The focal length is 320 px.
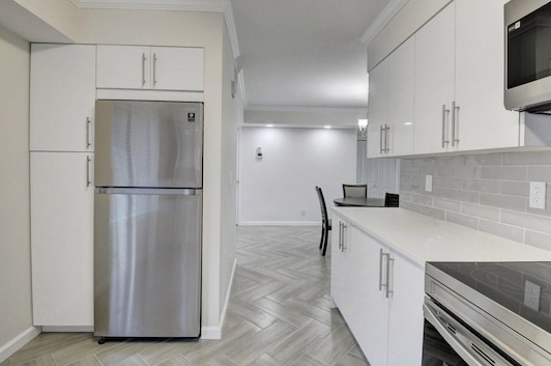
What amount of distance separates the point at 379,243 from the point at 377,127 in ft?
3.89

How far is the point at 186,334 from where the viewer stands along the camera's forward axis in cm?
227

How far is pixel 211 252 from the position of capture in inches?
91.8

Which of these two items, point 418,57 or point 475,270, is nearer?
point 475,270

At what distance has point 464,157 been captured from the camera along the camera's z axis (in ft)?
6.47

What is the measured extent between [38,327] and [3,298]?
447 mm

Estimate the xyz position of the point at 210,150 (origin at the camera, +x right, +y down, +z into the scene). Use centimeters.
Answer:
(-47, -23, 227)

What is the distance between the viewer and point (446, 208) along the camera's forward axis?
2144 millimetres

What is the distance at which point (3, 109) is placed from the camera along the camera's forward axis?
1.98 meters

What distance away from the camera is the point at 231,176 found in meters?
3.21

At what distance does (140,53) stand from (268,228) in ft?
15.5

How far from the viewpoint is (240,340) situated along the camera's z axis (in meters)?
2.34

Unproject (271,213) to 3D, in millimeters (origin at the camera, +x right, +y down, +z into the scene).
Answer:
(-82, 645, 6881)

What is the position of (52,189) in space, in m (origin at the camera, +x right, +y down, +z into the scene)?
(-1.58, 0.04, 2.24)

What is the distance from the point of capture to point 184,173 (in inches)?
86.0

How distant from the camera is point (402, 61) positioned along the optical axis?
2136mm

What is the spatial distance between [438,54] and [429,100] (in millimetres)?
247

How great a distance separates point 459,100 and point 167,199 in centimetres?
185

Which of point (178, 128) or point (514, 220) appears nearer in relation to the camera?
point (514, 220)

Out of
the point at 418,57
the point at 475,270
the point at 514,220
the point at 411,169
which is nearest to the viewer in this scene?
the point at 475,270

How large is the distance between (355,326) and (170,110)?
1.92 m

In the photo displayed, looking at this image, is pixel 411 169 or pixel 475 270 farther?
pixel 411 169

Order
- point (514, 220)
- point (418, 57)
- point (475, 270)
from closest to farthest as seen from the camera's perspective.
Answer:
1. point (475, 270)
2. point (514, 220)
3. point (418, 57)
